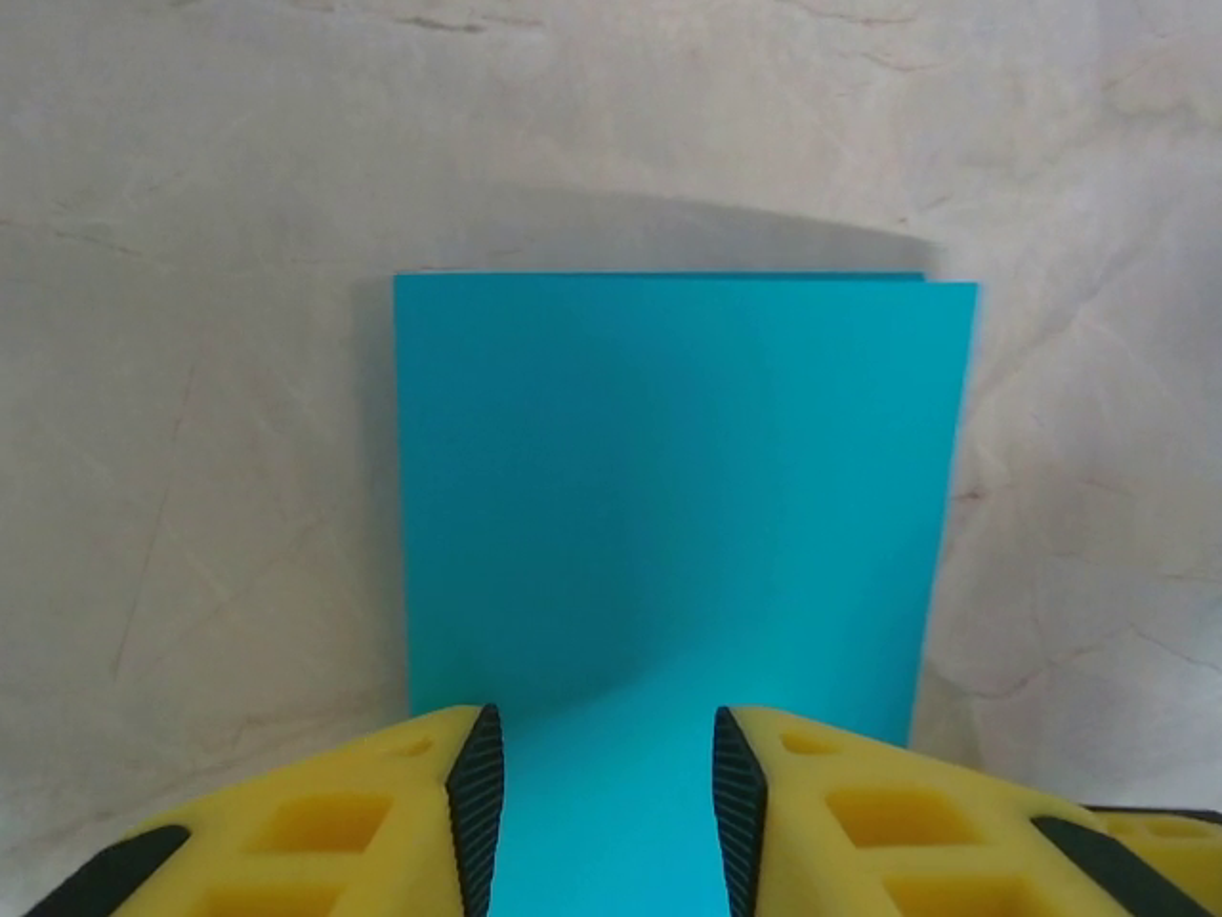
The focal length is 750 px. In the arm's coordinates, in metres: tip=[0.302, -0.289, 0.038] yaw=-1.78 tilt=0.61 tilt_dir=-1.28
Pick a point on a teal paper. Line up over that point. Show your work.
Teal paper: at (676, 478)
Going straight down, the gripper lands at: (552, 697)
Offset right in the image ≈ 0.019 m
Offset up in the image ≈ 0.030 m
Image right, in the arm's axes = (cos(yaw), sin(yaw)) = (cos(-1.78), sin(-1.78)) = (-0.208, -0.978)
Image up, in the arm's axes = (-sin(yaw), cos(yaw)) = (0.978, -0.208)
Move = offset right · image right + offset up · image up = 0.019 · (-0.208, -0.978) + 0.030 · (0.978, -0.208) = (0.025, -0.025) m
Goal = tip + move = (0.302, -0.289) + (0.025, -0.025) = (0.327, -0.314) m
Length of the move = √(0.025² + (-0.025)²) = 0.035 m
Lined up before the move (within 0.02 m)? 0.035 ≥ 0.02, so no
